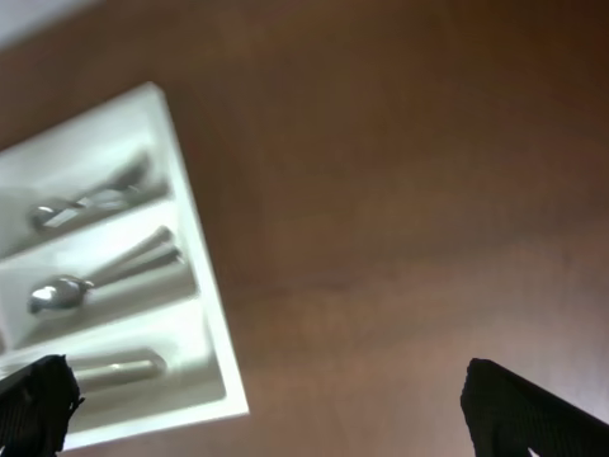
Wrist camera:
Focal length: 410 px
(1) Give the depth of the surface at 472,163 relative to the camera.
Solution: Its depth is about 0.405 metres.
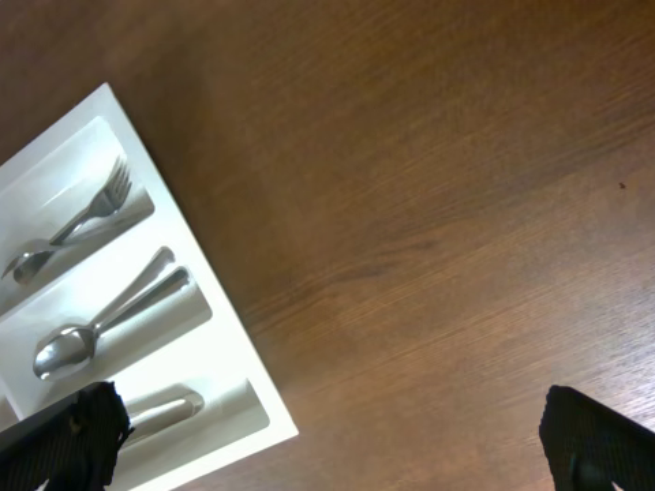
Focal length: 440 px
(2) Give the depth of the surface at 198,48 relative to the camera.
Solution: Its depth is about 0.403 metres.
